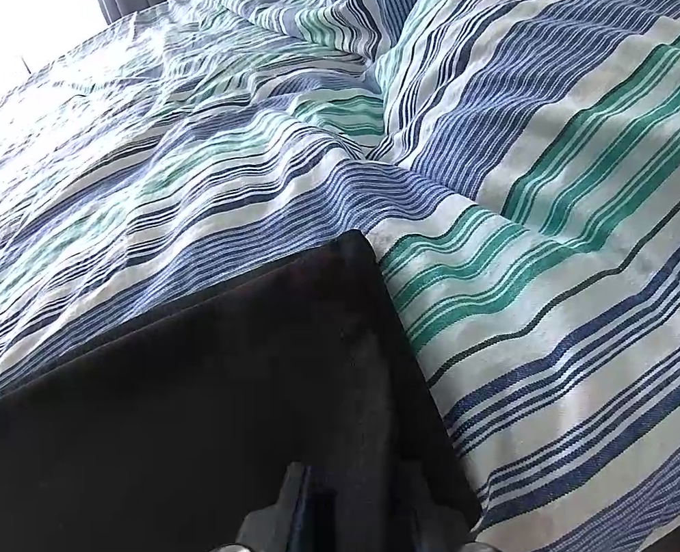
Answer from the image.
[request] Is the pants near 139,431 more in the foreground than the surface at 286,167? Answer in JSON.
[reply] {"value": true}
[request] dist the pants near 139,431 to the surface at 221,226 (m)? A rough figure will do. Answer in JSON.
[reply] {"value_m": 0.12}
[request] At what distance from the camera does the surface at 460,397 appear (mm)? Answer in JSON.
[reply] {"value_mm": 138}
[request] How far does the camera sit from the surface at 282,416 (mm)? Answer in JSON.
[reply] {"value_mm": 142}
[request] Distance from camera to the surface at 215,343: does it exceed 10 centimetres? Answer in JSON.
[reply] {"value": true}
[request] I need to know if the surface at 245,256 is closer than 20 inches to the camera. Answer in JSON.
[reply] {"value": true}
